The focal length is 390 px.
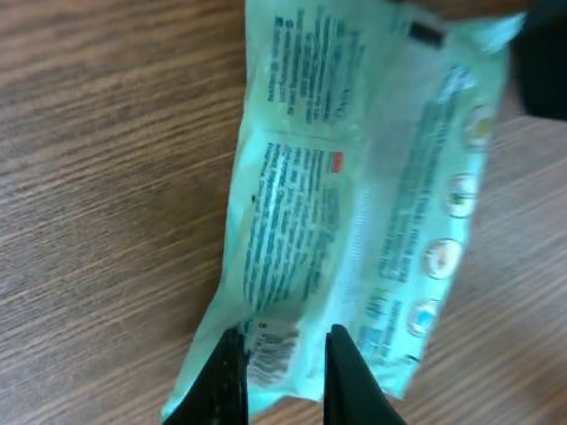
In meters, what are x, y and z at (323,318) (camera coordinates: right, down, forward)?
(0.011, 0.028, 0.102)

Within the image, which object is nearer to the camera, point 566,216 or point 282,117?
point 282,117

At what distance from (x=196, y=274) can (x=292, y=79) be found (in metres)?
0.063

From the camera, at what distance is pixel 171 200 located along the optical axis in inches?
4.28

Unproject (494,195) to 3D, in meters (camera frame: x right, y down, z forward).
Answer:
(0.085, -0.007, 0.151)

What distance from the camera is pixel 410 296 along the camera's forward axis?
10.8cm

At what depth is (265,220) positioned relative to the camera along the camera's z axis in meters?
0.094

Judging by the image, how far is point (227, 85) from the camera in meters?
0.106

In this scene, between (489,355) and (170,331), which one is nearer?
(170,331)

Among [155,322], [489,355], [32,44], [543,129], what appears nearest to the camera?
[32,44]

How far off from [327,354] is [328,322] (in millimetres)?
29

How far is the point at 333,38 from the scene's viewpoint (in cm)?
9.1

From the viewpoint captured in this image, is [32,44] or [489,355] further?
[489,355]

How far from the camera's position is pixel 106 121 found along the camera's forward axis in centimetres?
9.8

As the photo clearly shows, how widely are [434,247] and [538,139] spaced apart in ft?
0.285

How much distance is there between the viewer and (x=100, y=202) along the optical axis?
0.336 feet

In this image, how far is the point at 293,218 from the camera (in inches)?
3.75

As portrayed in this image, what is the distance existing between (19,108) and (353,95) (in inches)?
3.13

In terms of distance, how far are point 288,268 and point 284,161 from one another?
0.027 m

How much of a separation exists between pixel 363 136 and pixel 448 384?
13.6cm

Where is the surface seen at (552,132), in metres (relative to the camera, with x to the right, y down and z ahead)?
(0.111, -0.033, 0.154)

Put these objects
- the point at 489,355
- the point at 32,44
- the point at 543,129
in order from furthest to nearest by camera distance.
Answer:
the point at 489,355 > the point at 543,129 > the point at 32,44

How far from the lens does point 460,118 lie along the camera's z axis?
0.100 metres
